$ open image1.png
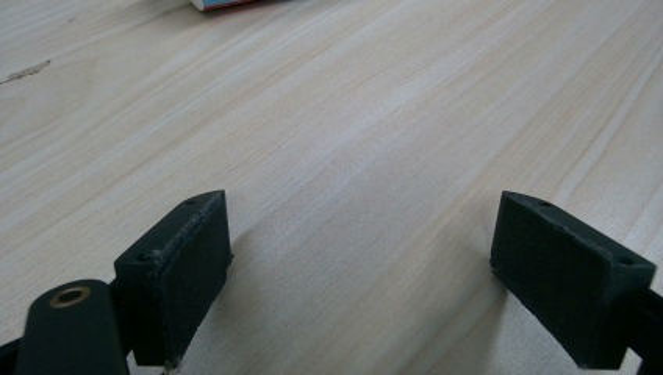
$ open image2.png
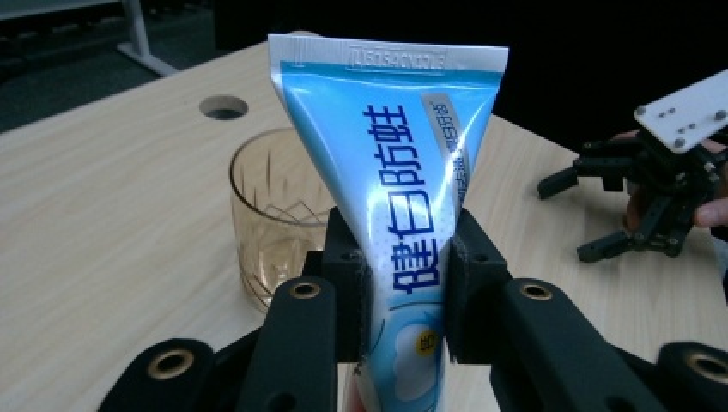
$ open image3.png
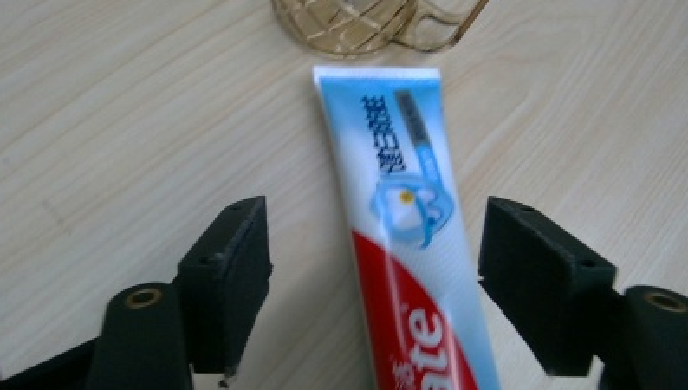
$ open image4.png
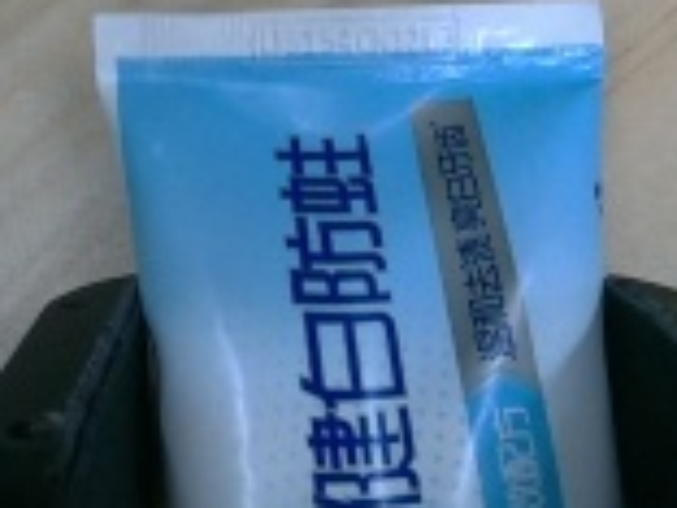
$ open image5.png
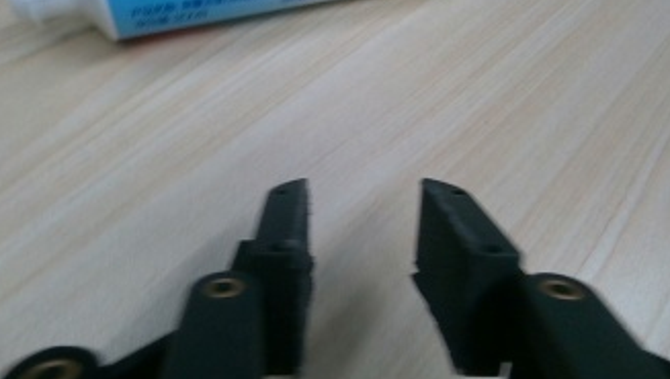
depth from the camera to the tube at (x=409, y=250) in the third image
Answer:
It's 125mm away.
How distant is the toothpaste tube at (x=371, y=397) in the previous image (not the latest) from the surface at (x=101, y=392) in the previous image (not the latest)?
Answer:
Estimated: 28mm.
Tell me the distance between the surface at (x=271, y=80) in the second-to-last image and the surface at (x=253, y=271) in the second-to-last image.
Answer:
Looks like 24mm.
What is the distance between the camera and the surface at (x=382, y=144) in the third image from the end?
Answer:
Approximately 147mm.
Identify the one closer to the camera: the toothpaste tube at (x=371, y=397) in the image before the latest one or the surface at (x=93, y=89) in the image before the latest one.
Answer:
It looks like the toothpaste tube at (x=371, y=397) in the image before the latest one is nearer.
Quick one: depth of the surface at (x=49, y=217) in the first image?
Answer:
The camera is 110mm from the surface at (x=49, y=217) in the first image.
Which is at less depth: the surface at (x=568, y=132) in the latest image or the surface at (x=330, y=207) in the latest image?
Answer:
The surface at (x=330, y=207) in the latest image, I think.
